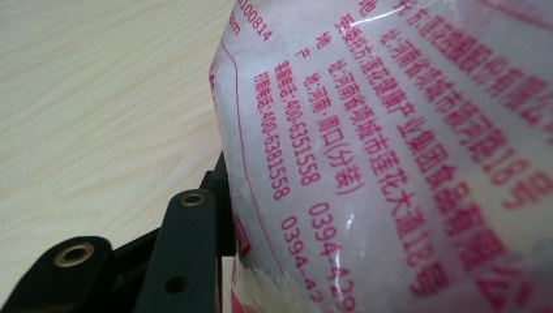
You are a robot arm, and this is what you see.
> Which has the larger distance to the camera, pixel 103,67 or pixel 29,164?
pixel 103,67
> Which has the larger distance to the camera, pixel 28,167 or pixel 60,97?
pixel 60,97
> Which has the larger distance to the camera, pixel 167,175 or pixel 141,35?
pixel 141,35
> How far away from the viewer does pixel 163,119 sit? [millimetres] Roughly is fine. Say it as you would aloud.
two hundred one millimetres
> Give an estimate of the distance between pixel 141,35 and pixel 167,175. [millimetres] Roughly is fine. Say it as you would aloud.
one hundred fifty-nine millimetres
